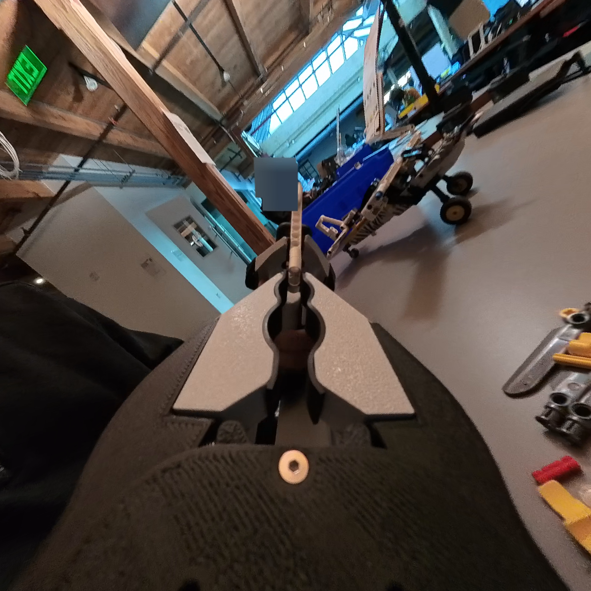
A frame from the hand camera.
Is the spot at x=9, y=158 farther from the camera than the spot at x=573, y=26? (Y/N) Y
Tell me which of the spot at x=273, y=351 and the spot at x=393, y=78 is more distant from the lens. The spot at x=393, y=78
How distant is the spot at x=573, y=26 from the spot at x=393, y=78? 4.06 m
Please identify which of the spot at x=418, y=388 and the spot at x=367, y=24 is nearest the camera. The spot at x=418, y=388
